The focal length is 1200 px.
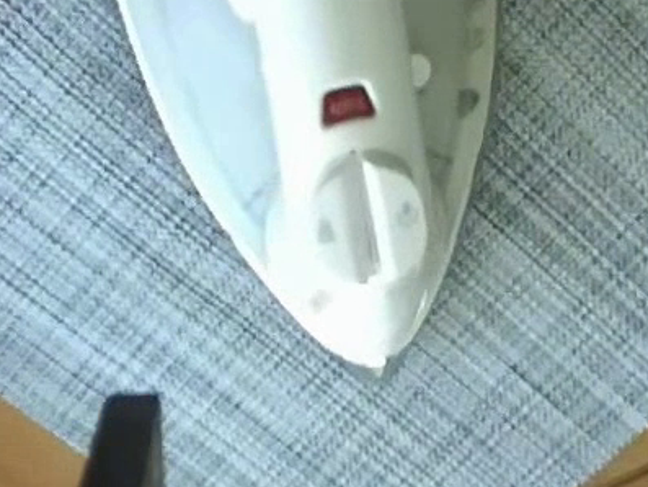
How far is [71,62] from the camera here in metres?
0.376

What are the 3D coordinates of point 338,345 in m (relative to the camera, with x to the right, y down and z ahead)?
(0.004, 0.030, 0.354)

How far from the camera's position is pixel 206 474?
0.426 metres

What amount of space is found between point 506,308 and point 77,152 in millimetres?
152

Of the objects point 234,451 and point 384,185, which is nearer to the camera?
point 384,185

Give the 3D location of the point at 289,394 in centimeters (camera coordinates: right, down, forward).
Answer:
(-1.2, 5.3, 41.8)

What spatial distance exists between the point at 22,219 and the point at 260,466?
0.400 feet

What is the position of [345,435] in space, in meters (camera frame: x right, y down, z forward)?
(0.007, 0.068, 0.424)

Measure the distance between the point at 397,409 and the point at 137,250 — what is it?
106 millimetres

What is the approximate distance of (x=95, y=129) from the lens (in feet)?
1.259

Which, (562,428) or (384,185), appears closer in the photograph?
(384,185)

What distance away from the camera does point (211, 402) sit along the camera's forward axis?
418mm

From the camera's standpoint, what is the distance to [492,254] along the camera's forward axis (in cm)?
40.2

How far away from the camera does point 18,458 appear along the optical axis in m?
0.425

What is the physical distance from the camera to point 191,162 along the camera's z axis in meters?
0.353

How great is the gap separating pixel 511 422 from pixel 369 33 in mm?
212

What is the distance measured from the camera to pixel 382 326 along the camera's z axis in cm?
32.9

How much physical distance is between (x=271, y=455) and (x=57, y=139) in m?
0.135

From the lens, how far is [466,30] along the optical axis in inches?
12.99
